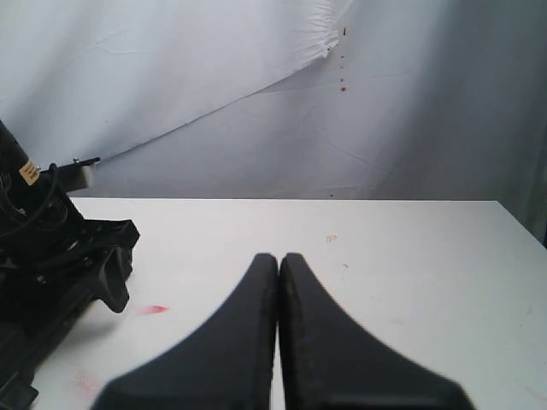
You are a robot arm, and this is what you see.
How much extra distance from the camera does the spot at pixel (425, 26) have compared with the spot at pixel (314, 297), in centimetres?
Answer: 77.8
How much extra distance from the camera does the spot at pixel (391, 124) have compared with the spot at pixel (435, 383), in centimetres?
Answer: 90.3
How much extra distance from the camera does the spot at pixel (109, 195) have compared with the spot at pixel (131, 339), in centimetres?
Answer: 65.7
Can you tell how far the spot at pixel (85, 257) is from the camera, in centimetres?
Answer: 38.6
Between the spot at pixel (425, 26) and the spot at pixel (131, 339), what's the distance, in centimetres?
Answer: 79.7
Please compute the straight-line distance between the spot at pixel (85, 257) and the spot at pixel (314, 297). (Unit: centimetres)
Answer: 34.8
